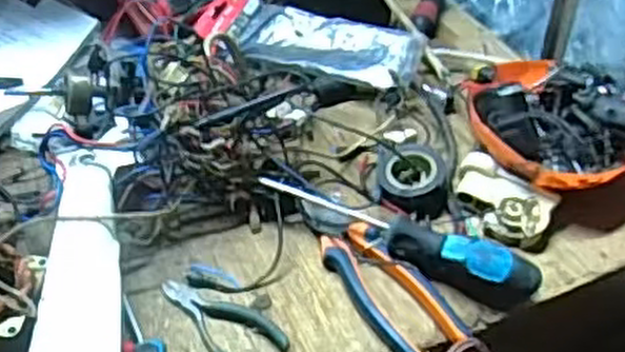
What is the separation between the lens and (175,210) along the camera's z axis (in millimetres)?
697

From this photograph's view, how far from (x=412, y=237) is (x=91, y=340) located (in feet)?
0.843

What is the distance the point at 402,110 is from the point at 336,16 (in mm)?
131

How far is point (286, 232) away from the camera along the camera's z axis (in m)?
0.690

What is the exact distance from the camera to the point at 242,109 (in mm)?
651

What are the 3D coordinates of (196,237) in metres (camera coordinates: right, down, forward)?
(-0.101, 0.053, 0.688)

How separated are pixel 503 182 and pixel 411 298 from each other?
133mm

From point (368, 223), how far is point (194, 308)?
159mm

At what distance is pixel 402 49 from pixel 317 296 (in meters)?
0.287

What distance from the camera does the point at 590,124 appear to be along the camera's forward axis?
0.697m

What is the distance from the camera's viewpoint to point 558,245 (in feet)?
2.288

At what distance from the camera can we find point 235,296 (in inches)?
25.24

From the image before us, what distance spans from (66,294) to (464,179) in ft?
1.150

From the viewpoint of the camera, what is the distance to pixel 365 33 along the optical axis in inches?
32.41

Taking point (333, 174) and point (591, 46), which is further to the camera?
point (591, 46)

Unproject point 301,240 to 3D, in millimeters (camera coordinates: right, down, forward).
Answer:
(-12, 53, 684)

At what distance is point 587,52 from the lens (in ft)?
3.105

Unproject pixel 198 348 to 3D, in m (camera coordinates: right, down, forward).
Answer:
(-0.088, 0.129, 0.609)

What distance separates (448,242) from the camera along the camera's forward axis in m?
0.641

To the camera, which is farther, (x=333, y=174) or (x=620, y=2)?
(x=620, y=2)
